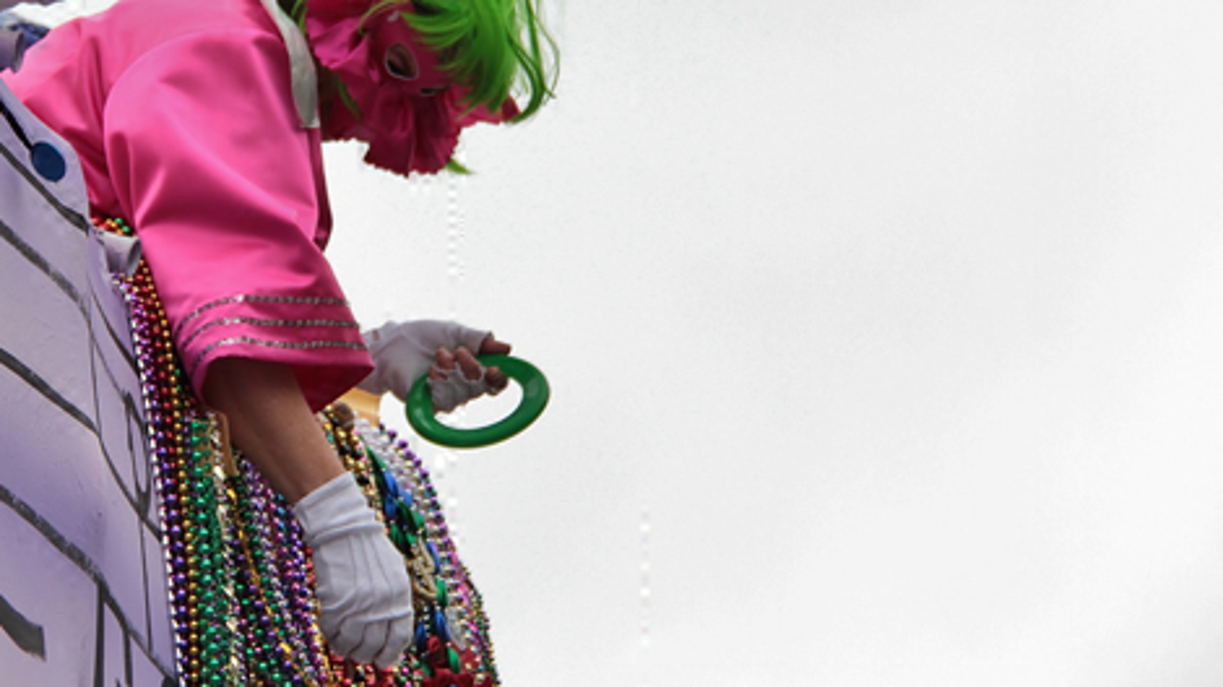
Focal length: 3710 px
Depth estimate for the green plastic ring at pixel <485, 430>, please. Answer in a sentence. Its depth is about 3.04 m.
Give an estimate of the overall length of the green plastic ring at pixel <485, 430>. Tell me briefly. Best guess, 0.12 m.
how far the white glove at pixel <357, 576> from the person in pink costume at pixel <251, 165>
Answer in a sentence. They're about 0.31 m apart.
